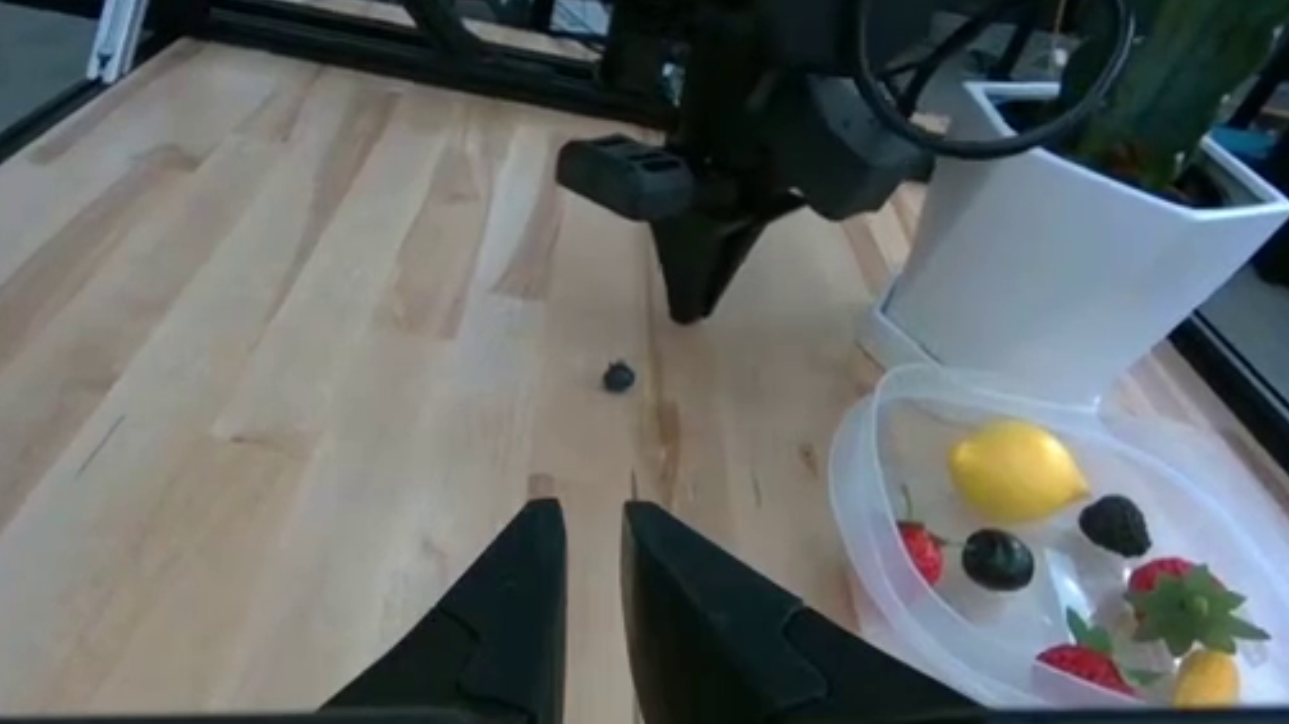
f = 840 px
(1) Calling sorted(objects, key=lambda o: o.y) on pixel coordinates with y pointing down, which is last, the produce at (x=1016, y=477) or the yellow lemon at (x=1210, y=676)?
Solution: The yellow lemon.
(2) Which of the produce at (x=1016, y=477) or the yellow lemon at (x=1210, y=676) would a wiper moving downward from the image's top border reach sooner?
Solution: The produce.
(3) If the produce at (x=1016, y=477) is towed to the left on screen, is it being pulled toward the yellow lemon at (x=1210, y=676)?
Solution: No.
(4) Going straight to the yellow lemon at (x=1210, y=676) from the dark berry at (x=1001, y=564), does the wrist move toward the image's right or left side?
Solution: Right.
